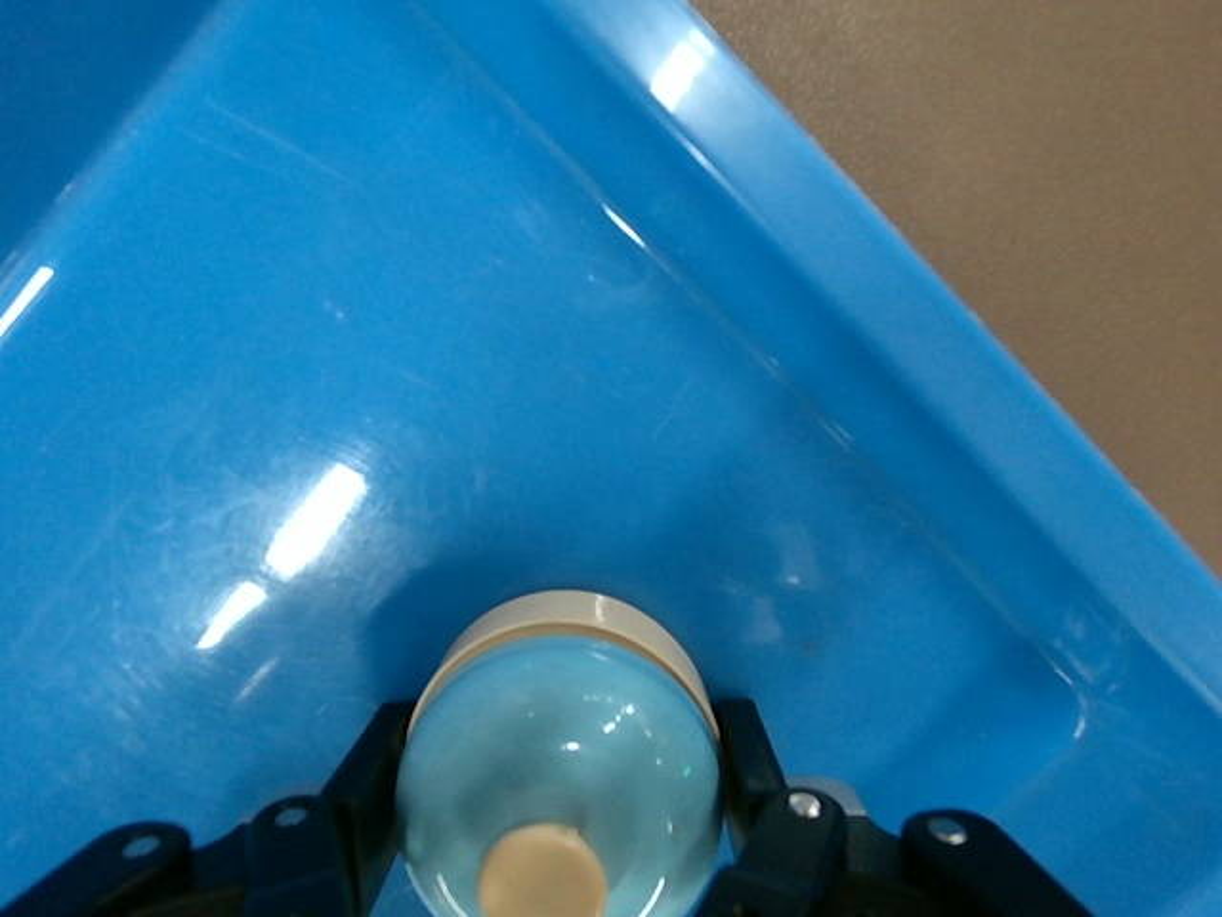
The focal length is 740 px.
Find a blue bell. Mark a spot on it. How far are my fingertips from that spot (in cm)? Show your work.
Where the fingertips would meet: at (566, 730), depth ≈ 16.4 cm
Blue bell: at (558, 765), depth ≈ 11.2 cm
Ahead = object depth - fingertip depth = 11.2 - 16.4 = -5.2 cm
Right of the fingertips ≈ 0.2 cm
Down from the fingertips ≈ -1.4 cm
Total distance = √(ahead² + right² + down²) = √((-5.2)² + 0.2² + (-1.4)²) = 5.4 cm
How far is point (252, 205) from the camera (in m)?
0.137
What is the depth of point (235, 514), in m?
0.147
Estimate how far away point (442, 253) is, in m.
0.138
